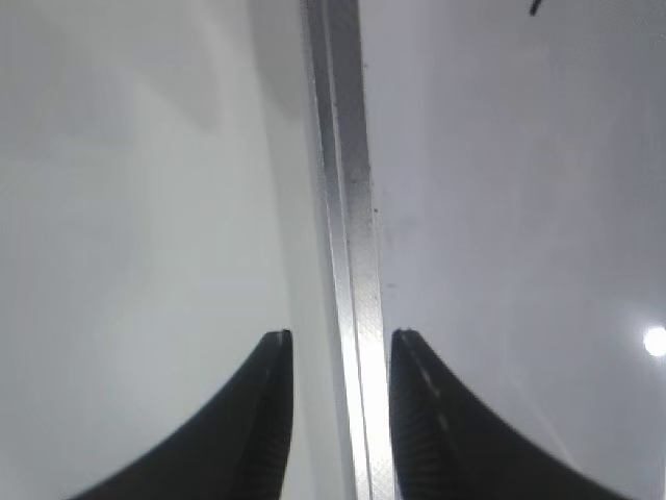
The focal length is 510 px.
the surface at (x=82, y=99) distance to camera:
19 centimeters
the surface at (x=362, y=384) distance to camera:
25 centimeters
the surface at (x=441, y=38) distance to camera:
20 centimeters
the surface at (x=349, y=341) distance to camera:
24 centimeters
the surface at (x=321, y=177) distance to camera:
22 centimeters
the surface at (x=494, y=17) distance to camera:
20 centimeters
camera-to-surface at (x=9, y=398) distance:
23 centimeters
